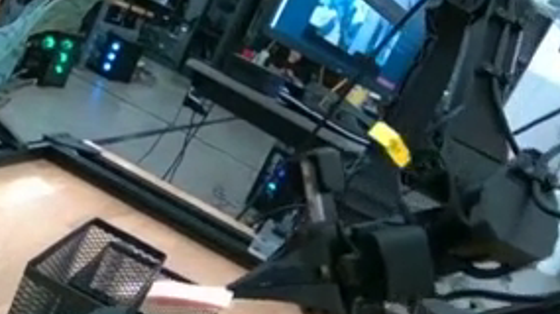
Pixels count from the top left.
Input: What depth does the camera see the surface at (18, 218) at? Tell me briefly.
Output: Around 58.4 centimeters.
Input: Tell me how far into the scene the surface at (321, 271) sits, measured from the camera. Tell me briefly.
Output: Somewhere near 47.0 centimeters.
Input: what is distance between the surface at (89, 216) and the surface at (0, 222)
Tell me briefly.
Output: Close to 13.0 centimeters.
Input: Guess how far the surface at (162, 32) is from the lens. Answer in a sentence.
Output: I'd estimate 526.1 centimeters.
Input: Camera distance of the surface at (189, 20)? Tell me briefly.
Output: Close to 522.1 centimeters.
